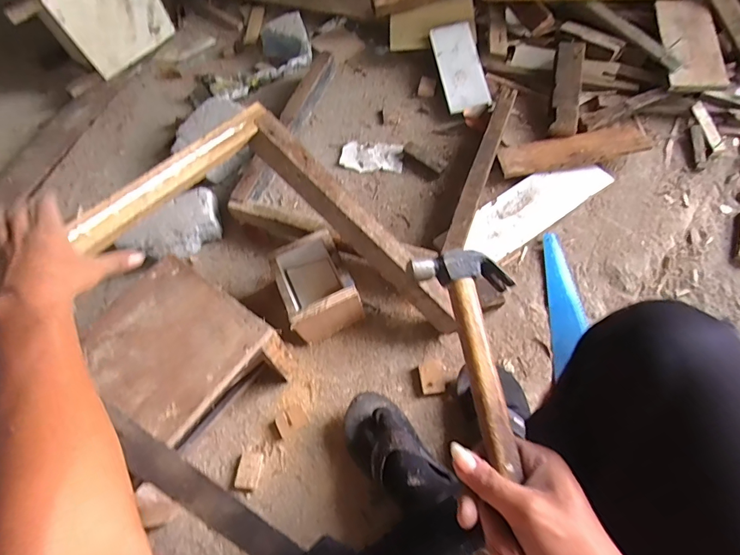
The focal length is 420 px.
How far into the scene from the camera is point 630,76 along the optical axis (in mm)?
998

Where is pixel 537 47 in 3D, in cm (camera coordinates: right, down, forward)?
(41.5, -57.2, 105.1)

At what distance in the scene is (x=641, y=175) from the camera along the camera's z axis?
92.3 centimetres

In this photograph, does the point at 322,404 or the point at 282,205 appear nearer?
the point at 322,404

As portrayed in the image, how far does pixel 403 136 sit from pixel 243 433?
0.74 m

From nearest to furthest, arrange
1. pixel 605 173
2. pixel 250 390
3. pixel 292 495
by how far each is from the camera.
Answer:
1. pixel 292 495
2. pixel 250 390
3. pixel 605 173

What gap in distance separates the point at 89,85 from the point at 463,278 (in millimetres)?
1253

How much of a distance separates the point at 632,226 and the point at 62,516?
99.3 cm

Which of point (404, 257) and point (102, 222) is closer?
point (102, 222)

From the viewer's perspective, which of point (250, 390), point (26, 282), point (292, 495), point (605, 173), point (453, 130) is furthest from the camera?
point (453, 130)

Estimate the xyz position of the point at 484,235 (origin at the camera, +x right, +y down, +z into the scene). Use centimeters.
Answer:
(23.5, -8.6, 86.6)

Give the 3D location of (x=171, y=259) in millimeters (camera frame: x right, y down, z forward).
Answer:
(-311, -29, 661)

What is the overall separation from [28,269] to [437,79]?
0.98 m

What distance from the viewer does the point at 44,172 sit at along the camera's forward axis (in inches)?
40.36

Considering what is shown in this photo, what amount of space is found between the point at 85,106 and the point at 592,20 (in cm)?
132.7

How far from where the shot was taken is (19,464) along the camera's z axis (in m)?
0.25

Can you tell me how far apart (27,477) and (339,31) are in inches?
50.06

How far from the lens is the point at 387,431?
652 mm

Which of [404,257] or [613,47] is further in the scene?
[613,47]

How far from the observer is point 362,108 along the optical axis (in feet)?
3.56

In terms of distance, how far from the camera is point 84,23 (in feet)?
3.50

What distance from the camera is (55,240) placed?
41.6 centimetres

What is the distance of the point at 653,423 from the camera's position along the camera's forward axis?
0.39 metres
